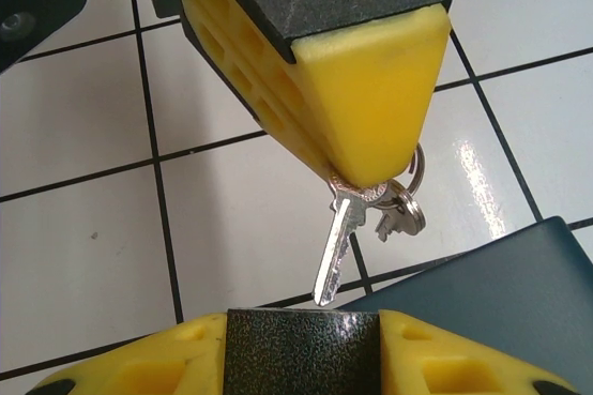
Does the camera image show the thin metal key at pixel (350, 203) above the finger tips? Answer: Yes.
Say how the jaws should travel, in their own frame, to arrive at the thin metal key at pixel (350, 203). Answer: Reaching the thin metal key at pixel (350, 203) means the fingers travel 0.012 meters to the right, 0.024 meters up and 0.018 meters forward.
